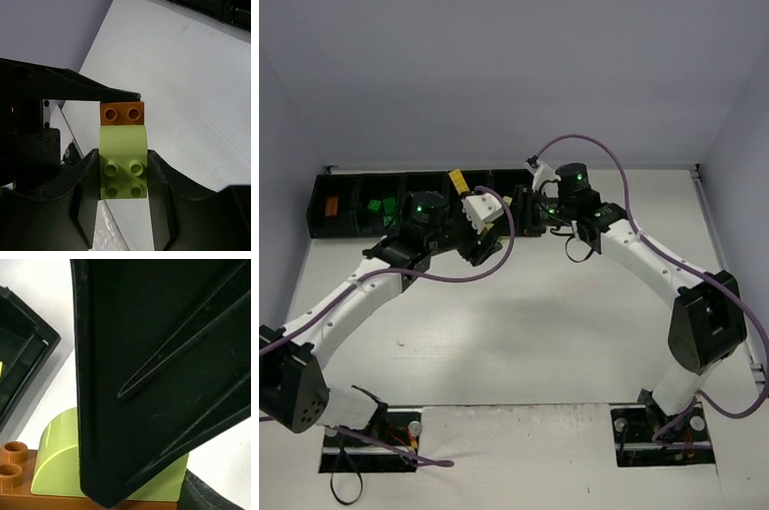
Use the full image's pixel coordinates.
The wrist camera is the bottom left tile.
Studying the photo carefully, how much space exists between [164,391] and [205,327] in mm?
18

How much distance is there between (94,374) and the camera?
9.0 centimetres

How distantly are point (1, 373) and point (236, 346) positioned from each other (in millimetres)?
313

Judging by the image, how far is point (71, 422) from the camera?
0.13 meters

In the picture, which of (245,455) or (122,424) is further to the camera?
(245,455)

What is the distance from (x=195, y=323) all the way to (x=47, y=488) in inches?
2.55

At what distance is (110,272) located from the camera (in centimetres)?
8.1

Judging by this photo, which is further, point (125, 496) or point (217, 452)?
point (217, 452)

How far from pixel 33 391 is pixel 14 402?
4.0 centimetres

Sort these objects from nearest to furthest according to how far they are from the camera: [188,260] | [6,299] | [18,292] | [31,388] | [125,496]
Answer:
1. [188,260]
2. [125,496]
3. [6,299]
4. [31,388]
5. [18,292]

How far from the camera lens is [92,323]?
0.277 ft

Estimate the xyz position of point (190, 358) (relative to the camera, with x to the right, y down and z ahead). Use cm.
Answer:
(1.5, -0.6, 9.1)

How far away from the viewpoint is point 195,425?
0.10 m

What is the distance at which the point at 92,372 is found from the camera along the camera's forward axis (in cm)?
9.0

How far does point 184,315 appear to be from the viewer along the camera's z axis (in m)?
0.09

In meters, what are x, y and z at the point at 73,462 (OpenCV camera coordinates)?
(-0.015, 0.023, 0.111)

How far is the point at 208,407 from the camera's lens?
0.10 metres
